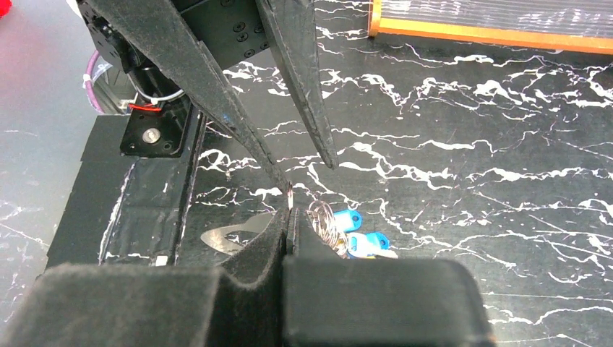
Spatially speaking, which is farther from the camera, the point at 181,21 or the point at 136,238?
the point at 136,238

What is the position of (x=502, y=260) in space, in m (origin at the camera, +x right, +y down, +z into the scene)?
(0.189, 0.081, 0.301)

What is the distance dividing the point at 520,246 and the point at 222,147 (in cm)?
32.9

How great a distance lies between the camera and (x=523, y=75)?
0.41 meters

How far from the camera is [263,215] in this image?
32.1 centimetres

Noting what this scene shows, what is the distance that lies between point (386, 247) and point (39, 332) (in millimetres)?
294

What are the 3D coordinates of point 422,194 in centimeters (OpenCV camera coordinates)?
(12.2, 1.9, 33.2)

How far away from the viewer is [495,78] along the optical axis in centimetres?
40.6

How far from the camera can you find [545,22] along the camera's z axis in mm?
442

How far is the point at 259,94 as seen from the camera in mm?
393

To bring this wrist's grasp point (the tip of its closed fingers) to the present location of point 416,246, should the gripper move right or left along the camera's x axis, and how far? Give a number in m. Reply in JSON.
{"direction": "right", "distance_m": 0.115}

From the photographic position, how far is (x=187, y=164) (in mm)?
348

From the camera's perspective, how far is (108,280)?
0.03 m

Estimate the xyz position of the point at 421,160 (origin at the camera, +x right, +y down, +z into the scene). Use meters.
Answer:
(0.128, -0.018, 0.351)

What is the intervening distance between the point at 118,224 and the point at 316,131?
273 mm

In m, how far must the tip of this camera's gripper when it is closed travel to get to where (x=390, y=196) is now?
0.21

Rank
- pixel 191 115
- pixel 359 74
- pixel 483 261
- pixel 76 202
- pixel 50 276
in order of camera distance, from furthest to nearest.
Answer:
pixel 359 74 > pixel 191 115 > pixel 76 202 > pixel 483 261 > pixel 50 276

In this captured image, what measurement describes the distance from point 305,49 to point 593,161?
1.304 feet

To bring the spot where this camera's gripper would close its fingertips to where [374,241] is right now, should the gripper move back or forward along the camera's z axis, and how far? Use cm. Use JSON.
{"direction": "forward", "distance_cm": 15.3}

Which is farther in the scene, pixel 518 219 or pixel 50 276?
pixel 518 219

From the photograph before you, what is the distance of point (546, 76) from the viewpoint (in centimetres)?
40.8

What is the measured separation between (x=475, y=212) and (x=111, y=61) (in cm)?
40.1

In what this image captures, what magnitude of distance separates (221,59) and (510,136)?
350 mm

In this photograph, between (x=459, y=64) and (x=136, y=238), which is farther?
(x=459, y=64)

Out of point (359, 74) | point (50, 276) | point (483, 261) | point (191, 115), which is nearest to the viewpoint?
point (50, 276)

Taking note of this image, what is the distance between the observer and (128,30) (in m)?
0.10

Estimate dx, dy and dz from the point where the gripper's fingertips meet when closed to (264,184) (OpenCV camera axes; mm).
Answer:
(-38, -9, 187)
